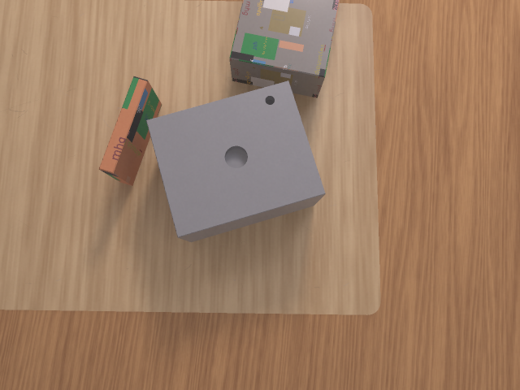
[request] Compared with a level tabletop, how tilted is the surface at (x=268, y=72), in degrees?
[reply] 90 degrees
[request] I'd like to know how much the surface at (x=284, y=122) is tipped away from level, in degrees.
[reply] 0 degrees
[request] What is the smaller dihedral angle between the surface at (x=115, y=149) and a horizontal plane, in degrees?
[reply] 1 degree
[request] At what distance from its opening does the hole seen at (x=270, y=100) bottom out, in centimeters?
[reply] 0.8 centimeters
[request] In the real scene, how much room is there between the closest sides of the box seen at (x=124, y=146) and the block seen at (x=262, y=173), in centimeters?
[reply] 1.4 centimeters
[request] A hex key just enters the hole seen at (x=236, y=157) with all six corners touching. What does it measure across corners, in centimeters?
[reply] 1.7 centimeters
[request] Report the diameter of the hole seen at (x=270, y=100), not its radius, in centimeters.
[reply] 0.7 centimeters
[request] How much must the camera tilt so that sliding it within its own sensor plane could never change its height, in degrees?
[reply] 9 degrees
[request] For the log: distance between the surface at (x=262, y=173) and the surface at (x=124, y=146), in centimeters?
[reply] 11.0 centimeters
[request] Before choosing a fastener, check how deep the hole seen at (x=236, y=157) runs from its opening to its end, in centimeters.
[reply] 0.6 centimeters
